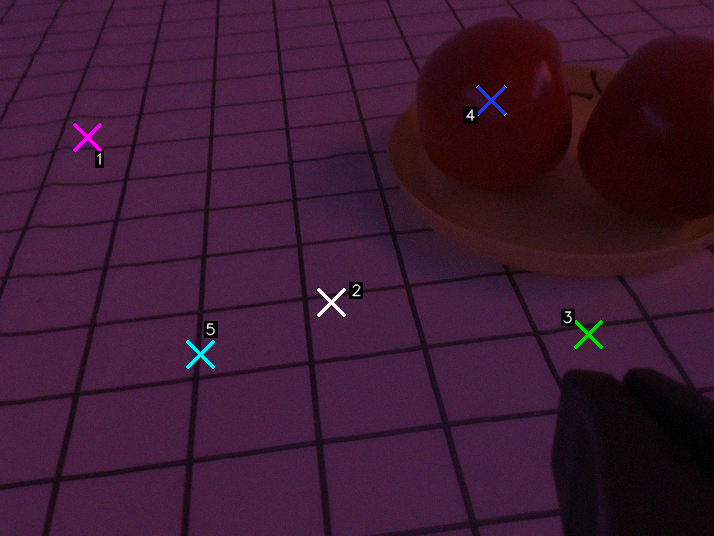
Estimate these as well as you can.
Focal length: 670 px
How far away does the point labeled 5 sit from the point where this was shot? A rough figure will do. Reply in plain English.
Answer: 289 mm or so.
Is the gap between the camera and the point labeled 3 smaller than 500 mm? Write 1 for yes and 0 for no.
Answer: 1
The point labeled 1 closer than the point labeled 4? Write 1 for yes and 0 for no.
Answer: 0
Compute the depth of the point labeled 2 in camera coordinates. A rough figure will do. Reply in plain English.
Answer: It's about 306 mm away.
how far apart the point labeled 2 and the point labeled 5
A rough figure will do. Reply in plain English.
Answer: About 62 mm apart.
